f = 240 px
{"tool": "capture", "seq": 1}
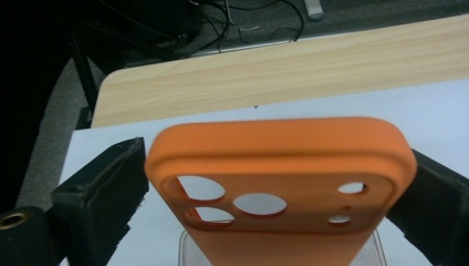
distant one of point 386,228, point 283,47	point 283,47
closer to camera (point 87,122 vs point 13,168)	point 13,168
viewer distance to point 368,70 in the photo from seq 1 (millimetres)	269
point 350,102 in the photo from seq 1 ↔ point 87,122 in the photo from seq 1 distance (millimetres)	1213
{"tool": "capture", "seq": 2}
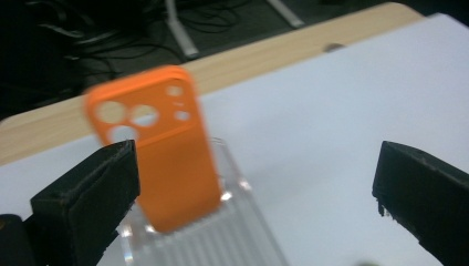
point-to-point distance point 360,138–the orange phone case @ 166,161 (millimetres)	252
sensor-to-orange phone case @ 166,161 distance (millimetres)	191
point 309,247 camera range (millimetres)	240
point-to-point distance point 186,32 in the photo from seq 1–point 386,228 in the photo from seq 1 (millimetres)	1224
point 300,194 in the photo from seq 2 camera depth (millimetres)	270
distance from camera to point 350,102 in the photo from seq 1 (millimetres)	230
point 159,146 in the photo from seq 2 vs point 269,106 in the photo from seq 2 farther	point 269,106 in the photo from seq 2
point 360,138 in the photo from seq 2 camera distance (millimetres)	313
